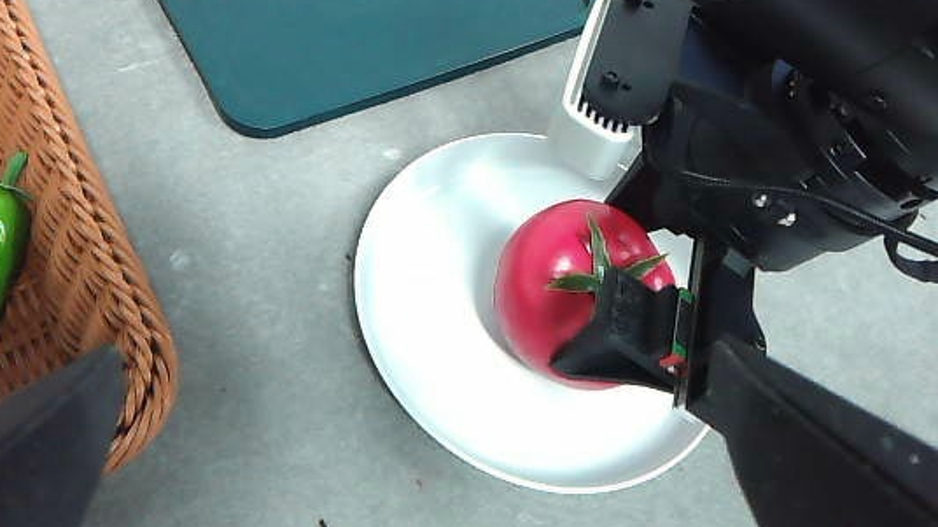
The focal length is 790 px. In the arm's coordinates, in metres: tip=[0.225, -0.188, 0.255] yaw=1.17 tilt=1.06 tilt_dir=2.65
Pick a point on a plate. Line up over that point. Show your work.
Plate: pixel (440, 223)
Going straight down, the gripper lands: below the picture
Offset right in the picture: about 0.043 m
Offset up in the picture: about 0.185 m
Picture right, in the arm's axes = (cos(yaw), sin(yaw)) = (cos(1.17), sin(1.17)) = (0.390, 0.921)
Picture up, in the arm's axes = (-sin(yaw), cos(yaw)) = (-0.921, 0.390)
Move = offset right * picture right + offset up * picture up = 0.043 * (0.390, 0.921) + 0.185 * (-0.921, 0.390) = (-0.154, 0.112) m
Goal = tip + move = (0.225, -0.188) + (-0.154, 0.112) = (0.071, -0.076) m
Length of the move = sqrt((-0.154)^2 + 0.112^2) = 0.190 m
Lined up already (within 0.02 m)? 0.190 >= 0.02, so no
